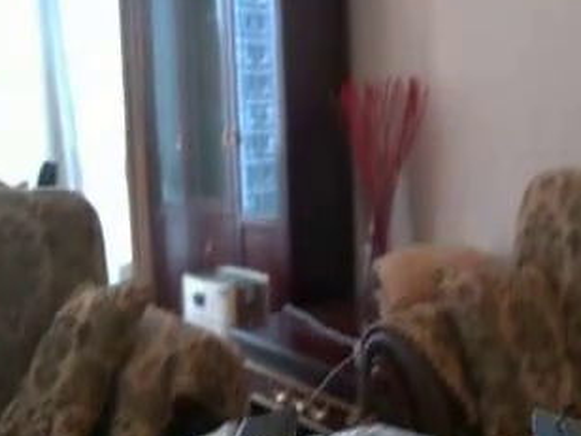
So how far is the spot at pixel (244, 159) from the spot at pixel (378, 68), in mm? 792 mm.
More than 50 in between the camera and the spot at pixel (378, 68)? Yes.
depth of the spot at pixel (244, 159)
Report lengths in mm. 3264 mm.
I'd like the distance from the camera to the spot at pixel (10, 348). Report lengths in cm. 194.2 cm.
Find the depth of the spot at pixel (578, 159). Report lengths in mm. 2132 mm.
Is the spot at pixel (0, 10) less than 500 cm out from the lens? Yes.
